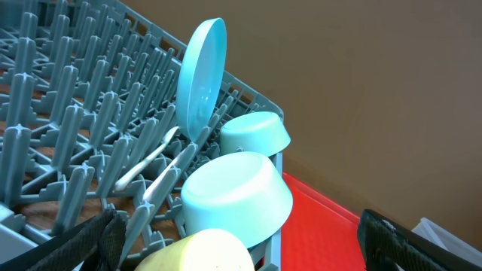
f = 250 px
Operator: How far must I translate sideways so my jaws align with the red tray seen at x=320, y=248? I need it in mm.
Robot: right by 130
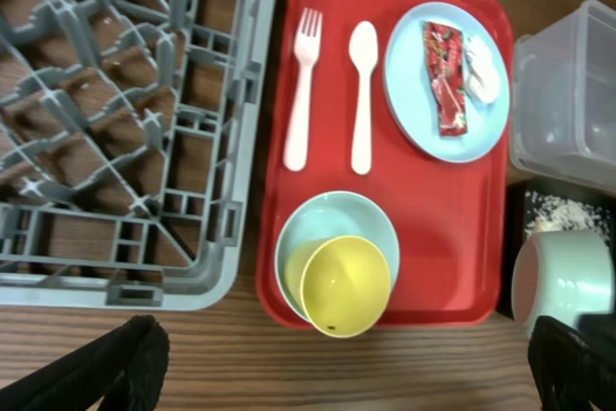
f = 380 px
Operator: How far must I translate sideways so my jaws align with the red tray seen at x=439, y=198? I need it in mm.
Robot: right by 106
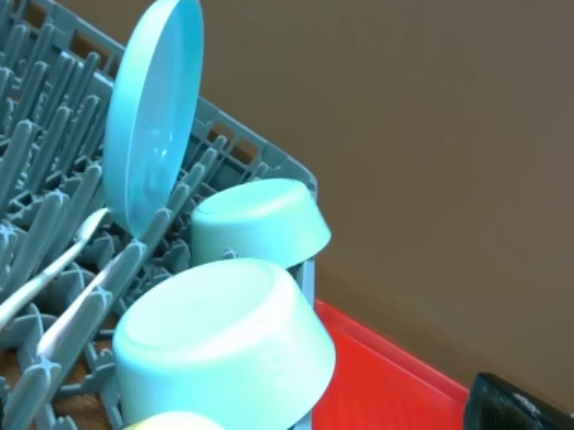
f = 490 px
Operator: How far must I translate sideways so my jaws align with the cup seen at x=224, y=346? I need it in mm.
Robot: left by 4
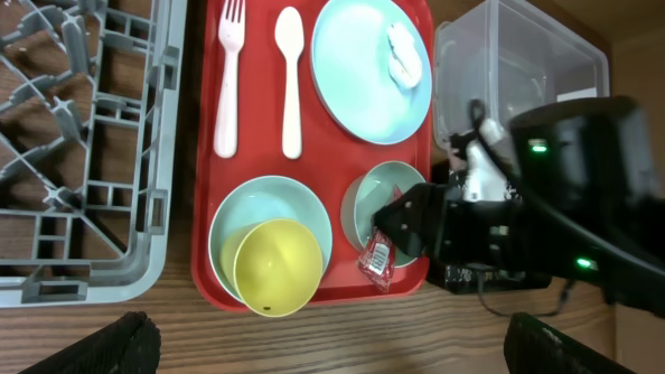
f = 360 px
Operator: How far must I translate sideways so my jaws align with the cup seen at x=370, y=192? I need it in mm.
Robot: right by 45
